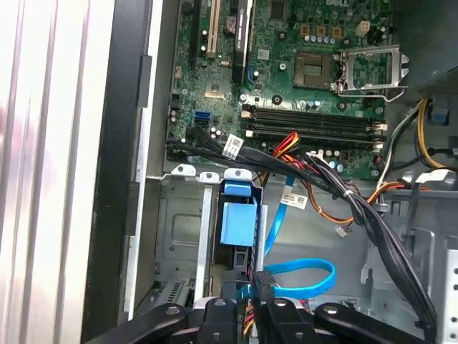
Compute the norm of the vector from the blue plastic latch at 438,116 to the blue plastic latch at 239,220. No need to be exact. 303 mm
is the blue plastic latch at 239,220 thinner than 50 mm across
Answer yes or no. yes
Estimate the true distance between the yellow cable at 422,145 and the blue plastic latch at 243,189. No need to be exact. 231 mm
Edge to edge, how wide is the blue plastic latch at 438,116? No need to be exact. 23 mm
